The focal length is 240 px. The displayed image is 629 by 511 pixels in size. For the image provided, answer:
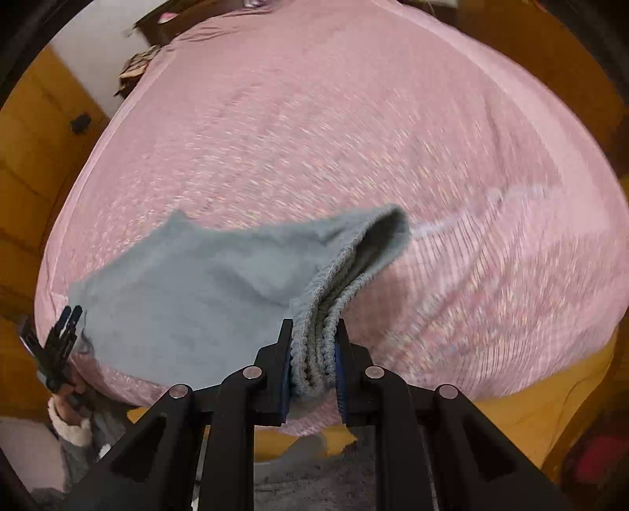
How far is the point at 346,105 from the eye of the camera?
1.004 feet

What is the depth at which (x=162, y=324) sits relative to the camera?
0.257 meters

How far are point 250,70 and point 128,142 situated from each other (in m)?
0.425

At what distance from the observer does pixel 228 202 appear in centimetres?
28.9

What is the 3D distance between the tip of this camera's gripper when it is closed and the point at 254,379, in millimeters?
59

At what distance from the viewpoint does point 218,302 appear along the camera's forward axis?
24.6cm

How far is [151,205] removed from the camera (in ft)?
1.103

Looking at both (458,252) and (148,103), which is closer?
(458,252)

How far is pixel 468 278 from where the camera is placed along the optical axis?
19.1 cm

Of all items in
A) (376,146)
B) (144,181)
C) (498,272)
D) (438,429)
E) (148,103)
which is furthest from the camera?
(148,103)

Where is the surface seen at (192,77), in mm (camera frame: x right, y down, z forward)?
(-400, -620, 541)

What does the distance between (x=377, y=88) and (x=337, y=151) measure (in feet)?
0.551

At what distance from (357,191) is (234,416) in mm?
242

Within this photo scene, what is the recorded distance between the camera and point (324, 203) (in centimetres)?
25.6

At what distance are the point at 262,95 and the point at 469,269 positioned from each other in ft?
1.443

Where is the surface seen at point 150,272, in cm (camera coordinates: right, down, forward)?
(-23.1, 1.1, 28.5)

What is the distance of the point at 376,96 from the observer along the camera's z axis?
0.989 ft

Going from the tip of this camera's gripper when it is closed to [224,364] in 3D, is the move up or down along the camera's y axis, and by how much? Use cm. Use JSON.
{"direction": "down", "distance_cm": 6.5}

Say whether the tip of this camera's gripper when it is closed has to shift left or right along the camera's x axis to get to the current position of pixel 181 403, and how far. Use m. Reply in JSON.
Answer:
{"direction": "left", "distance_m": 0.043}

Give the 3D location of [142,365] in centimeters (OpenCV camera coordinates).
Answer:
(-23.1, 13.6, 24.5)

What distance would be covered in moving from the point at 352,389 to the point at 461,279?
0.169m

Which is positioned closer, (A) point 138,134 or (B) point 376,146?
(B) point 376,146

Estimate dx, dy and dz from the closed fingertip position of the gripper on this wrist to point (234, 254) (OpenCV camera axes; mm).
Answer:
(-88, -48, 126)

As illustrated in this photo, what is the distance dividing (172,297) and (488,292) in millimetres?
348

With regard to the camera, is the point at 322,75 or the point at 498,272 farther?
the point at 322,75

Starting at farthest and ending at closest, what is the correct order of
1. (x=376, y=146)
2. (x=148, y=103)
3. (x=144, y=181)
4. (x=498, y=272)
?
1. (x=148, y=103)
2. (x=144, y=181)
3. (x=376, y=146)
4. (x=498, y=272)

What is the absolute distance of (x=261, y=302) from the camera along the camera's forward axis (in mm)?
231
